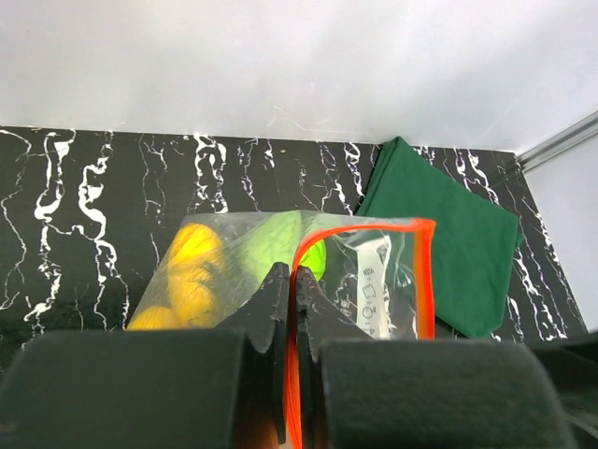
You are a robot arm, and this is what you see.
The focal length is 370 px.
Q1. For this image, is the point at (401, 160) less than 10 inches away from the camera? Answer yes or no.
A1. no

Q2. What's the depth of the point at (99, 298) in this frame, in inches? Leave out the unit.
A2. 14.2

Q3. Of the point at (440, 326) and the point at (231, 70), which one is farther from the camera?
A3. point at (440, 326)

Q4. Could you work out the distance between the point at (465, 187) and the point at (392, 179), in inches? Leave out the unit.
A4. 6.7

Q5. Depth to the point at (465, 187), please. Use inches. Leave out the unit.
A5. 24.4

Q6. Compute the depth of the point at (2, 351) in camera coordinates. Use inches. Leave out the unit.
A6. 12.5

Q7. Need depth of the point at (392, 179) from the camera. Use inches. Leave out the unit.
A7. 21.0

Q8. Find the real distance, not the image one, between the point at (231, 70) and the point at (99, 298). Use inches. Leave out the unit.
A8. 10.5

